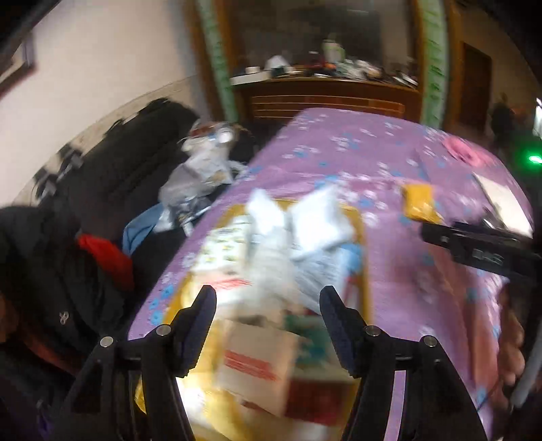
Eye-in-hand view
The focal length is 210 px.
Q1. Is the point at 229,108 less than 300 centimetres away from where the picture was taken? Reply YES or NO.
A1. YES

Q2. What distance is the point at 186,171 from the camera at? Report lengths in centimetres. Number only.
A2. 87

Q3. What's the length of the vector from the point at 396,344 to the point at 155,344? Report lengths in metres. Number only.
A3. 0.10

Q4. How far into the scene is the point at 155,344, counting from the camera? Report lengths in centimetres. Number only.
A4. 6

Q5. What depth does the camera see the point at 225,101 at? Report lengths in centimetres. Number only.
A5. 139

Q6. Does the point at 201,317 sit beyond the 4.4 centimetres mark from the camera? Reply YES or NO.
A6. YES

